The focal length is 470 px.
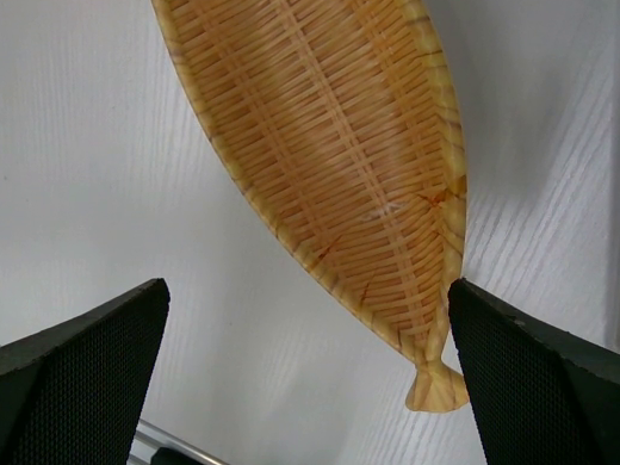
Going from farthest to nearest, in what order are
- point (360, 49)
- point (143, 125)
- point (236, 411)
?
point (236, 411) → point (143, 125) → point (360, 49)

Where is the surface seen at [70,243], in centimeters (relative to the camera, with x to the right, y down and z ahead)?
(-16.0, 0.8, 31.3)

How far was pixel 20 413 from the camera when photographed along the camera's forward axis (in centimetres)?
7.8

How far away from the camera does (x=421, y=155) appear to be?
0.196 meters

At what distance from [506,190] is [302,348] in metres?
0.146

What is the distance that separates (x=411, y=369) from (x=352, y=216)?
97mm

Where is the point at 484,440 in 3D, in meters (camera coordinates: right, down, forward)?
(0.046, 0.055, 0.123)

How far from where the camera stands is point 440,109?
0.174 metres

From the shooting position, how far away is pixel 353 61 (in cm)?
20.1

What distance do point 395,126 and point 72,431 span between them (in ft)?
0.533

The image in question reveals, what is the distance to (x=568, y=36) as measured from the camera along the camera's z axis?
177 millimetres

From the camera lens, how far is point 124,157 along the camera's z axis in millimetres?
272

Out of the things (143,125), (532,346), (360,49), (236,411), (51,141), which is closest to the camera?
(532,346)

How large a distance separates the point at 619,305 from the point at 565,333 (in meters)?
0.135

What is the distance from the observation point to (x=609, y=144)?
185 millimetres

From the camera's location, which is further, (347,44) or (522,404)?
(347,44)

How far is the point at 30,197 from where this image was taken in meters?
0.310

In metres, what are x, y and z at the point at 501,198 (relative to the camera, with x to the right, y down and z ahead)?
(0.086, -0.015, 0.208)

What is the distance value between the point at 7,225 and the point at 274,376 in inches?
8.47

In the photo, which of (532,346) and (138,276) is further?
(138,276)

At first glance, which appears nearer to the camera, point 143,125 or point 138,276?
point 143,125

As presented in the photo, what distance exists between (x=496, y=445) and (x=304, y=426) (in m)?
0.206

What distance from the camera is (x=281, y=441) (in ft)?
1.026
